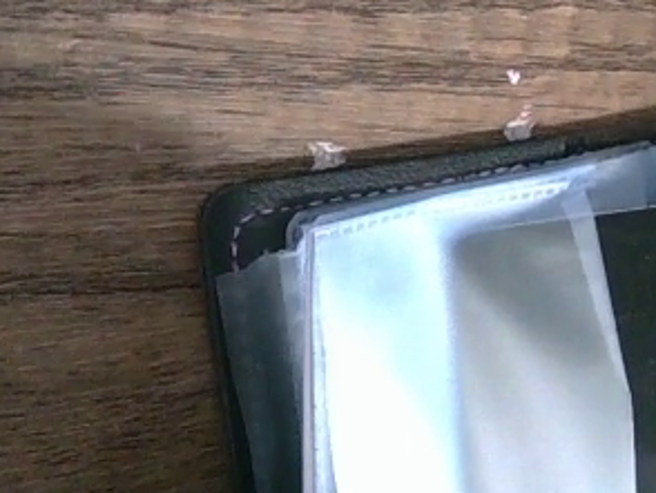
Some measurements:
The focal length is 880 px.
Estimate the camera's range to the spot at (358, 172). -> 11.8 cm
What's the camera depth reading for the spot at (222, 103)? -> 10.8 cm
dist the spot at (541, 375) to the spot at (222, 103)? -> 6.0 cm
Check the photo: how much farther is the spot at (541, 375) than the spot at (21, 157)? -> 3.0 cm
Estimate the distance between the camera and the spot at (329, 424). -> 11.5 cm
Estimate the distance between the camera and the spot at (168, 277). -> 10.8 cm
What's the 3D distance the spot at (21, 157) to the spot at (126, 369)? -> 2.8 cm
Depth to the spot at (126, 369), please. -> 10.7 cm
